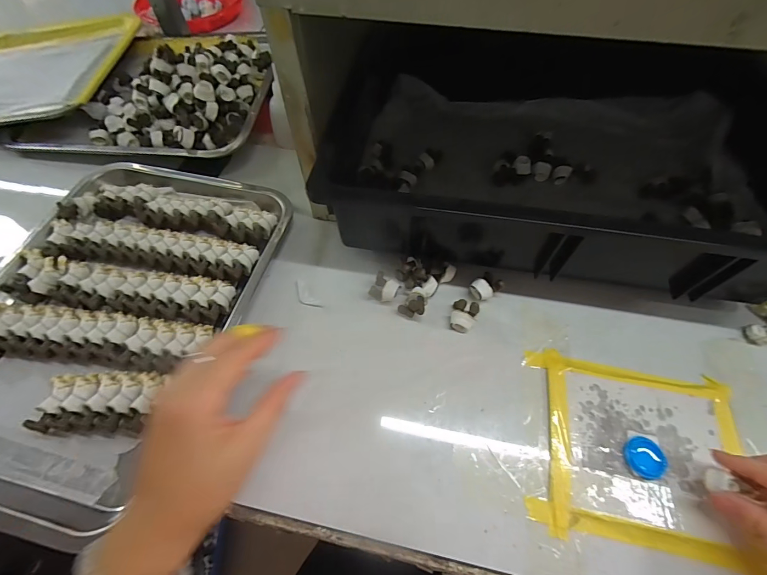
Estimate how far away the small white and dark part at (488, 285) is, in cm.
35.4
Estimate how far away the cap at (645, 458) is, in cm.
28.0
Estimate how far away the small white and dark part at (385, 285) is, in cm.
35.5
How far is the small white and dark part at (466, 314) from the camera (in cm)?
34.0
